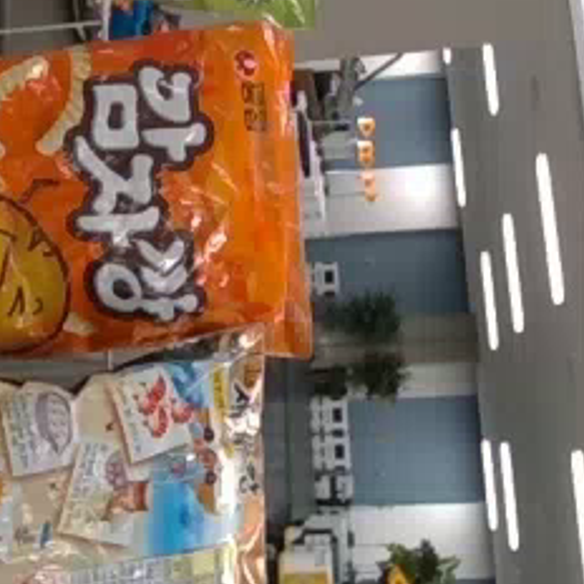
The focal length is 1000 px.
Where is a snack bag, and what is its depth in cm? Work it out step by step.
Position in the image: (76, 200)
Endpoints: (62, 50), (74, 349)
Size in pixels = √((74 - 62)² + (349 - 50)²) = 299 px
Real size ≈ 13.9 cm
Distance from the camera = focal length × real size / size in pixels = 1000 × 13.9 / 299 = 46.5 cm
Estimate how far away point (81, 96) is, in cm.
45.3
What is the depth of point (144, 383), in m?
0.424
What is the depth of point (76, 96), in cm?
45.2
